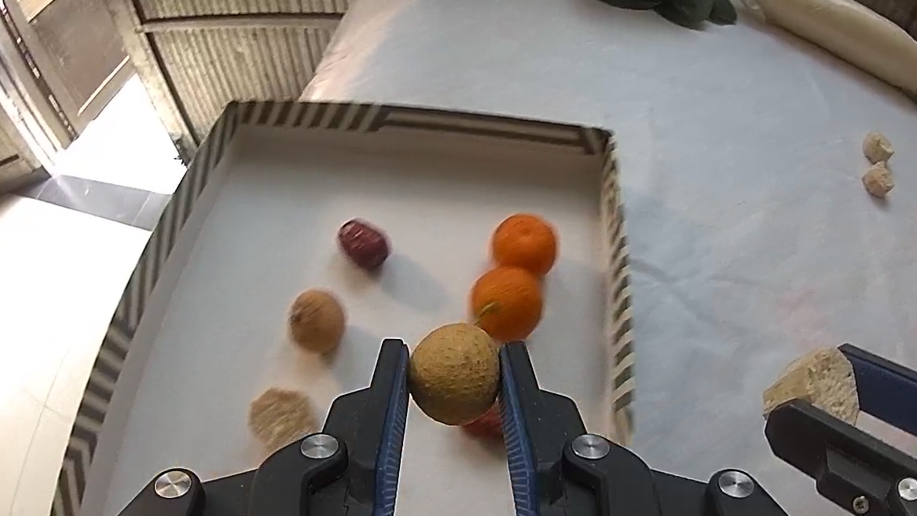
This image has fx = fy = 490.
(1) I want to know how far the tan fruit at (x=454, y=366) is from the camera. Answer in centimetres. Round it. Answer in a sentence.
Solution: The tan fruit at (x=454, y=366) is at a depth of 11 centimetres.
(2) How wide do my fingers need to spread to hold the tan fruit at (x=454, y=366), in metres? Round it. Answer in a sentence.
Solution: The true width of the tan fruit at (x=454, y=366) is 0.02 metres.
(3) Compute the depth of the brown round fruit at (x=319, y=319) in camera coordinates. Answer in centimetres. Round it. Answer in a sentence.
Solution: The z-distance from the camera to the brown round fruit at (x=319, y=319) is 20 centimetres.
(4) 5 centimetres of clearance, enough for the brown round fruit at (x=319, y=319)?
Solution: yes
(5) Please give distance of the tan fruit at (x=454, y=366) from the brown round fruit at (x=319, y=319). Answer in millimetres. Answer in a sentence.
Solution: The distance separating the tan fruit at (x=454, y=366) and the brown round fruit at (x=319, y=319) is roughly 105 millimetres.
